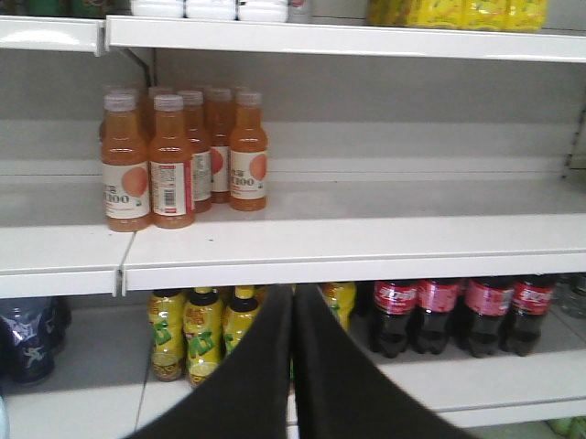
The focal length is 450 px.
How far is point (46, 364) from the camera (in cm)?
79.2
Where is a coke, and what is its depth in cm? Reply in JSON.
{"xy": [444, 315], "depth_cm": 86.1}
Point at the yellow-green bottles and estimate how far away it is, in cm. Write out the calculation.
Pixel: (206, 334)
Edges: (186, 336), (222, 336)
Apparent span = 222 - 186 = 36 px
Actual span: about 5.8 cm
Distance = focal length * actual span / apparent span = 450 * 5.8 / 36 = 72.5 cm
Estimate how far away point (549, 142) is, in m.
0.99
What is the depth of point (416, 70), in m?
0.90
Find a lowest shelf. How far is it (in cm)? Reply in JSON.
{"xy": [513, 379], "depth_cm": 85.2}
